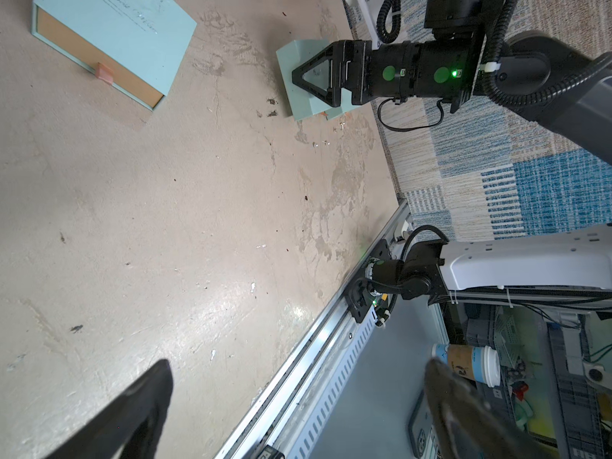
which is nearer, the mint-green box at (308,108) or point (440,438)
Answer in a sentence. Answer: Point (440,438) is the nearer one.
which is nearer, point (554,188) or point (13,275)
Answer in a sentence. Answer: Point (13,275) is the nearer one.
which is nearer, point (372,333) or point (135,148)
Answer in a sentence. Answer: Point (135,148) is the nearer one.
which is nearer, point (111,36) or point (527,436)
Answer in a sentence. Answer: Point (527,436) is the nearer one.
